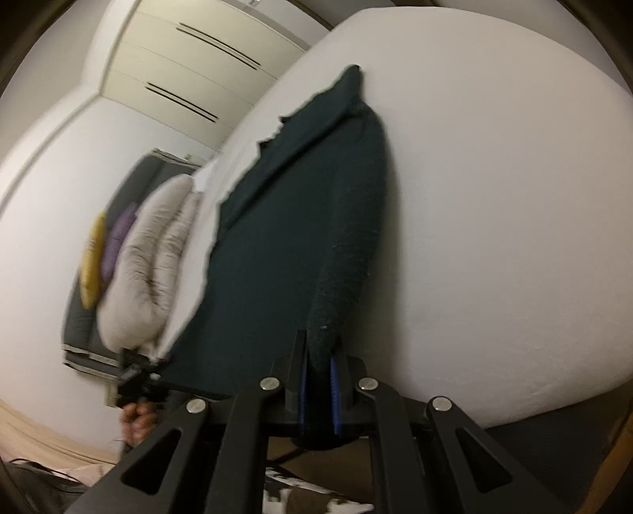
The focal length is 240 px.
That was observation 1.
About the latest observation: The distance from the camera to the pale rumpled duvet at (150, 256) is 87 centimetres.
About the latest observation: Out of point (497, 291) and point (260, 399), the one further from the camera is point (497, 291).
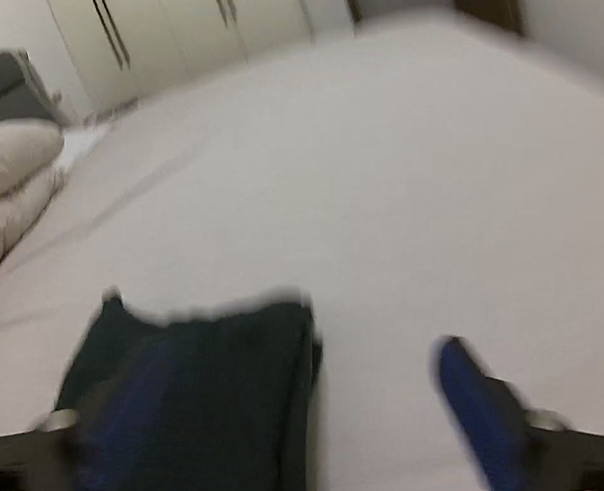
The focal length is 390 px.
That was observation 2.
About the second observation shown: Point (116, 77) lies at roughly 240 centimetres from the camera.
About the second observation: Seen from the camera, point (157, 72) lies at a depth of 240 centimetres.
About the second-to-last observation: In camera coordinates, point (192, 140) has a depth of 242 centimetres.
